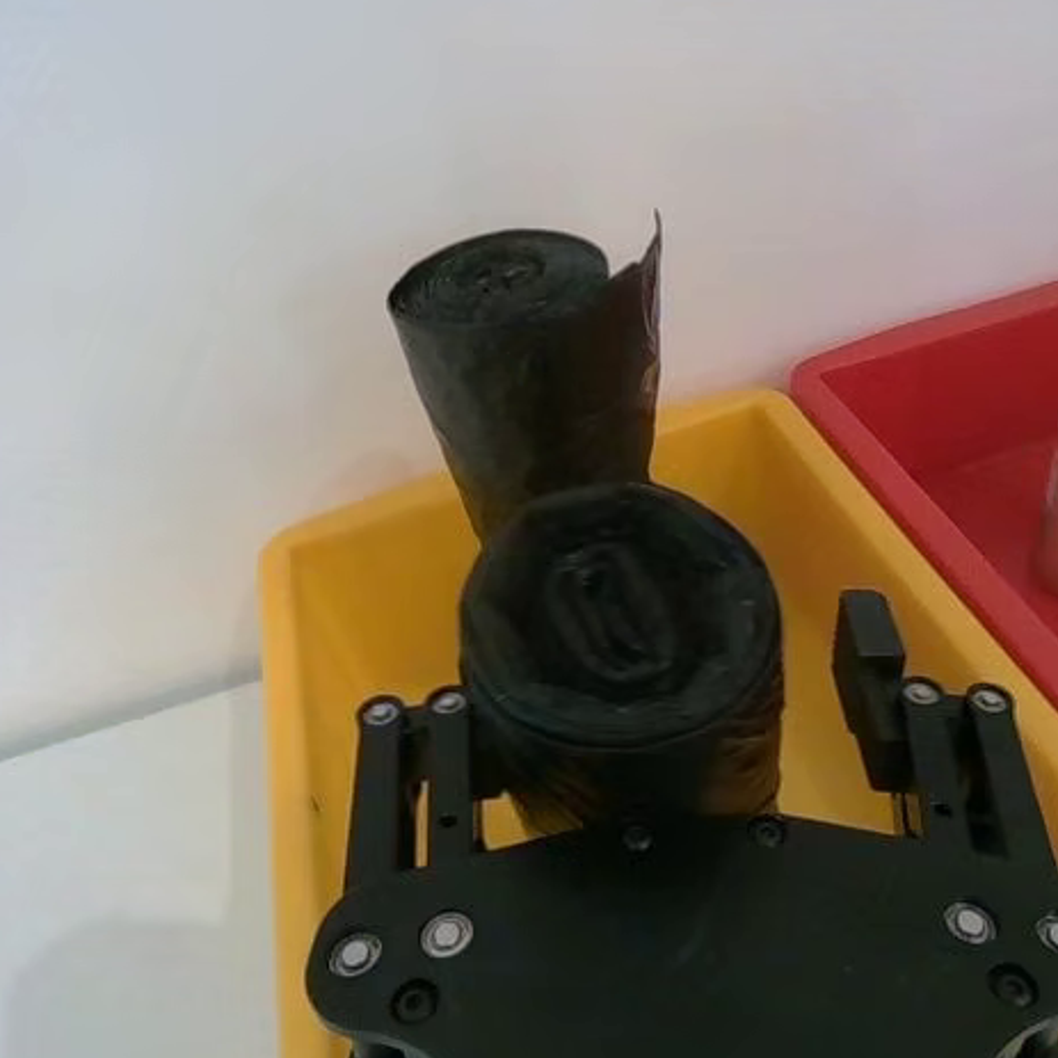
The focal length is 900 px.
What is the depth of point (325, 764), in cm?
22.6
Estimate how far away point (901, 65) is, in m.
0.29
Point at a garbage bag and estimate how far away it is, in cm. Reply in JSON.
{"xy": [531, 348], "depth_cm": 17.8}
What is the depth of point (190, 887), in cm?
26.3
